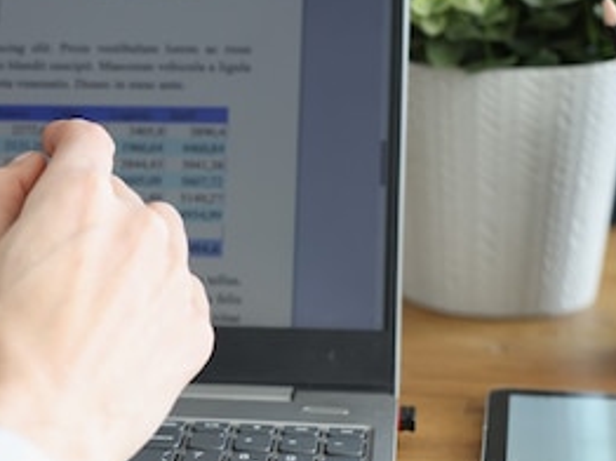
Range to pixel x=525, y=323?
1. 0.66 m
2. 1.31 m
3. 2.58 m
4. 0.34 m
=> 2
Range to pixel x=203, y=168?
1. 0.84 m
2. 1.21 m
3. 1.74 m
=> 2
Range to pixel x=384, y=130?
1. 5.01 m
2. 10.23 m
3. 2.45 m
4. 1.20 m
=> 4
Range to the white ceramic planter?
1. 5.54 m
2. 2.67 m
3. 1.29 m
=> 3
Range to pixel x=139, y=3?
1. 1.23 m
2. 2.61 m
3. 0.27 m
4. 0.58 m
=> 1
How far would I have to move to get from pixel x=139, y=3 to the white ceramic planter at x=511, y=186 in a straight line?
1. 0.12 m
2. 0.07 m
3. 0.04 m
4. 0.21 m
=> 4
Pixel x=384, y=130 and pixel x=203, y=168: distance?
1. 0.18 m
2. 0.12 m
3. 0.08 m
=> 3
